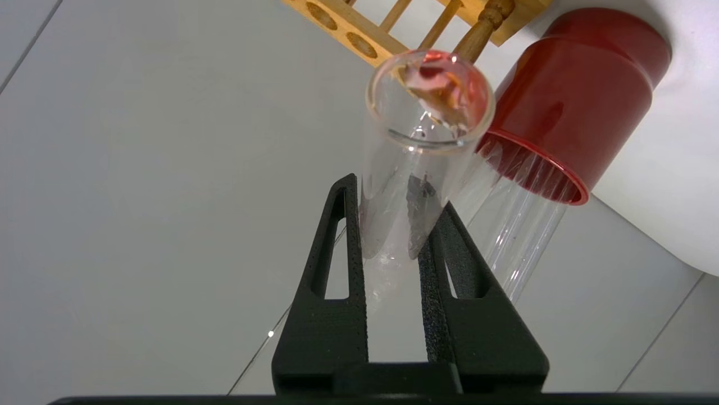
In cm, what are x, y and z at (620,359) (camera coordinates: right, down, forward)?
(34.1, 20.5, 46.1)

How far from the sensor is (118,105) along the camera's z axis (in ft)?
1.360

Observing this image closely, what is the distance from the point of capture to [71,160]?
0.422m

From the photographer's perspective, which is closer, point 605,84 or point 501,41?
point 605,84

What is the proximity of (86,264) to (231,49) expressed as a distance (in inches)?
12.24

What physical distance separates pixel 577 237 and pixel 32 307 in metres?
0.676

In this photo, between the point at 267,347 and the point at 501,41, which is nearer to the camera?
the point at 501,41

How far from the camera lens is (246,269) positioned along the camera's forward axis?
43.7cm

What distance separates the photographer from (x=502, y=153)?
25.3cm

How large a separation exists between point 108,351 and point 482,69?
54.0 cm

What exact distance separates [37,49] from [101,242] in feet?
0.751

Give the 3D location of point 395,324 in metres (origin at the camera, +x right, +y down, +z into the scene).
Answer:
(0.048, 0.152, 0.441)

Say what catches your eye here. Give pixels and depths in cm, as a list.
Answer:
- red cup (568, 112): 19.1 cm

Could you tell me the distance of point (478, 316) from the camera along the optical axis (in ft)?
0.250

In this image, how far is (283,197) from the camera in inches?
16.80

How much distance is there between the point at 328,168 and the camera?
0.424 metres

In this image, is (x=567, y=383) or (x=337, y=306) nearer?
(x=337, y=306)

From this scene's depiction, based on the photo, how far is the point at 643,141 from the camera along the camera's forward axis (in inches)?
11.28
